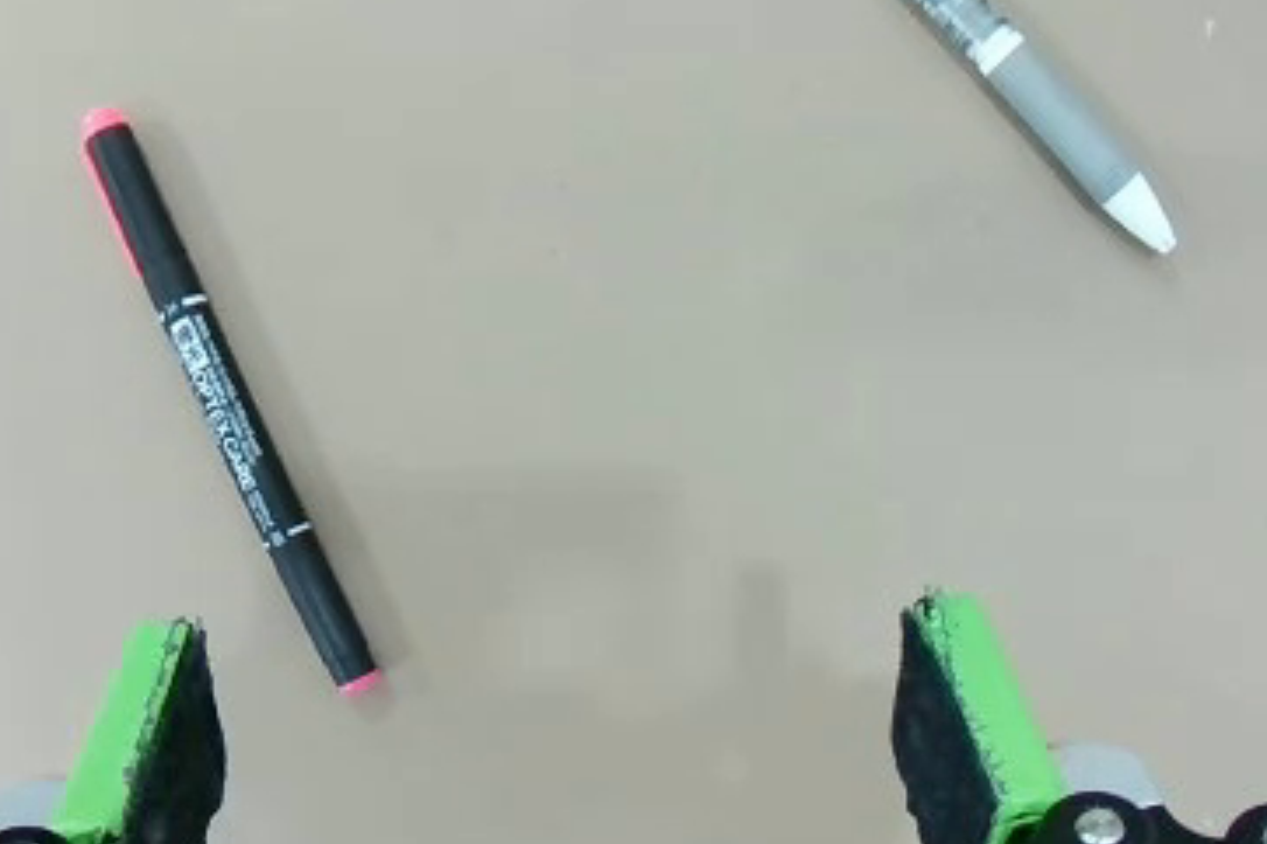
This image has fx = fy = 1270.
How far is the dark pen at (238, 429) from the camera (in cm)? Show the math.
Actual span ≈ 13.1 cm
Edge pixels: (94, 115), (357, 688)
Apparent span = sqrt((357 - 94)^2 + (688 - 115)^2) = 630 px
Depth = focal length * actual span / apparent span = 1270 * 13.1 / 630 = 26.4 cm
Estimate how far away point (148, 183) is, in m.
0.258
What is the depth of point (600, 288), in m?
0.248
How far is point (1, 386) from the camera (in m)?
0.266
